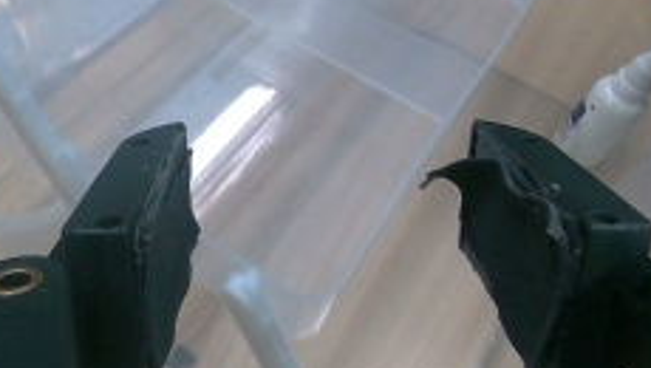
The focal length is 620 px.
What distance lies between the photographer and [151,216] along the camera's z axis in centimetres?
8.2

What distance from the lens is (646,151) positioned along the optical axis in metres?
0.40

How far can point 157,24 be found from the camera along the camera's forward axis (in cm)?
37.8

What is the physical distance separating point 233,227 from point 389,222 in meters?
0.08

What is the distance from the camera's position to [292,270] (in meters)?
0.31

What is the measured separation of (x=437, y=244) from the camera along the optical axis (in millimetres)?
332

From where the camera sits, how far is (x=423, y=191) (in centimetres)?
34.9

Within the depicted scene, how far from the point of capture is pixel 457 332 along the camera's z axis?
0.31 meters

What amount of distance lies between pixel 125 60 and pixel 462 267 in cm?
22.5

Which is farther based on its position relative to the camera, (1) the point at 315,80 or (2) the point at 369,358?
(1) the point at 315,80

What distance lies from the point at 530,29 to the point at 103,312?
43.3 centimetres

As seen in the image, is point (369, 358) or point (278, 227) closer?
point (369, 358)

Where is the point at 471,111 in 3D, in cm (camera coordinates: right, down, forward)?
(9.1, -4.5, 39.4)

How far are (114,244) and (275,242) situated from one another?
240mm

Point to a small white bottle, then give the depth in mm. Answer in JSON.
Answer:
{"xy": [615, 103], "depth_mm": 338}

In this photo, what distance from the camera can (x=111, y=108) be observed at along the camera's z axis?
1.107ft

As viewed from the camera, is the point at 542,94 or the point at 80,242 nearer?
the point at 80,242

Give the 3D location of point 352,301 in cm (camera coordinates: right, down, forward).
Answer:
(1.3, 5.8, 30.4)
